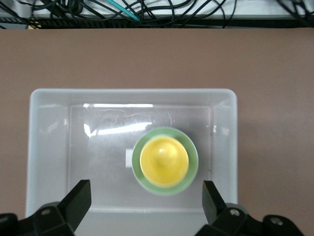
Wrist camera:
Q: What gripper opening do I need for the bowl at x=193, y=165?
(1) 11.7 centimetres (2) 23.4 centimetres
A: (1) 11.7 centimetres
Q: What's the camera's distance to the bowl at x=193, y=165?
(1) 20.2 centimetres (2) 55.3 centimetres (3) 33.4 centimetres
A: (3) 33.4 centimetres
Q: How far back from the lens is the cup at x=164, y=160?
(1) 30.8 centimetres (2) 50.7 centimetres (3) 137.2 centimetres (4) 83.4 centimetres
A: (1) 30.8 centimetres
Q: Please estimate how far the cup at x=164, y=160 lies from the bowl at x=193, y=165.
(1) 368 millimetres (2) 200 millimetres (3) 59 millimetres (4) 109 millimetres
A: (3) 59 millimetres
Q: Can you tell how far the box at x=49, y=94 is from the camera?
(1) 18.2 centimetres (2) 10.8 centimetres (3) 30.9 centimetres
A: (3) 30.9 centimetres
